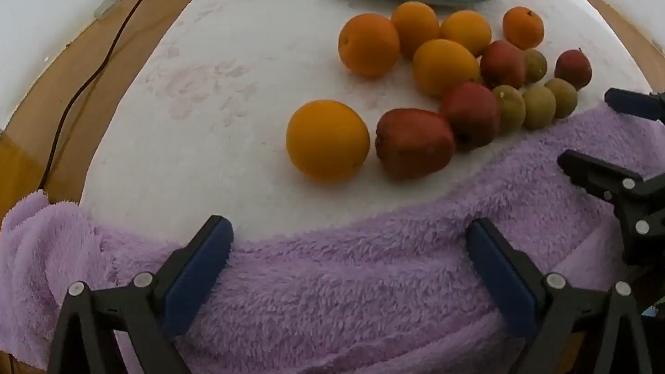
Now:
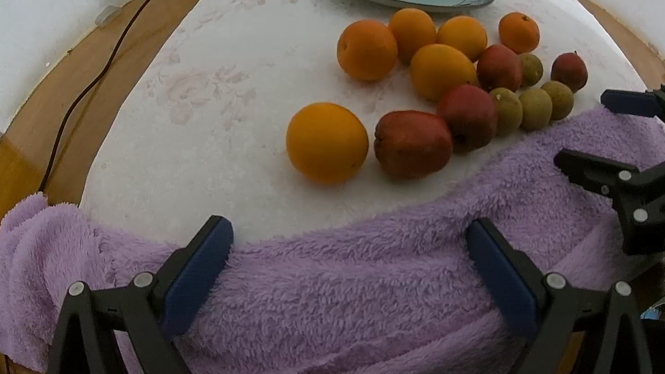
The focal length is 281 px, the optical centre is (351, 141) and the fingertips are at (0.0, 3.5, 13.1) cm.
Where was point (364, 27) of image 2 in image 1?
[366, 22]
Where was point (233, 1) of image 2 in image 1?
out of view
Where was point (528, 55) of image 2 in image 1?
[532, 51]
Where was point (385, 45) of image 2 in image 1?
[387, 41]
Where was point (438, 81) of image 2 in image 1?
[441, 78]
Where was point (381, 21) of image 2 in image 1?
[384, 14]
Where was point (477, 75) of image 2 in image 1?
[480, 71]
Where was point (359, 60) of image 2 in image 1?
[361, 55]
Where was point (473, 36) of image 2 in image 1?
[477, 32]
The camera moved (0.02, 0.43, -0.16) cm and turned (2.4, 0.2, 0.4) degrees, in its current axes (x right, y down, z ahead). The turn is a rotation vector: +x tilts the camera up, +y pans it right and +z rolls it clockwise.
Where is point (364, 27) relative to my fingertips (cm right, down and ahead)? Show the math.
Match in image 1: (366, 22)
Lens distortion: small
With the camera's turn undone = (366, 22) rotated by (-2.4, -0.2, -0.4) degrees = (364, 36)
Shift in y = 36 - 27 = 9 px, too small to triangulate
Estimated depth ≈ 14.4 cm
Right of the camera ≈ 0.7 cm
Down from the camera ≈ -6.2 cm
From the fingertips = (right, down, depth) - fingertips = (0.7, -6.2, 14.4) - (0.0, 3.5, 13.1) = (0.7, -9.7, 1.3) cm
Would the fingertips close on that exact spot? no
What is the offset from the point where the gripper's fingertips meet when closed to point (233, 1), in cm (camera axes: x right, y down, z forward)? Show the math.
Match in image 1: out of view, so can't triangulate
Estimated depth ≈ 22.7 cm
Right of the camera ≈ -11.3 cm
Down from the camera ≈ -13.4 cm
From the fingertips = (right, down, depth) - fingertips = (-11.3, -13.4, 22.7) - (0.0, 3.5, 13.1) = (-11.3, -16.9, 9.6) cm
Would the fingertips close on that exact spot? no
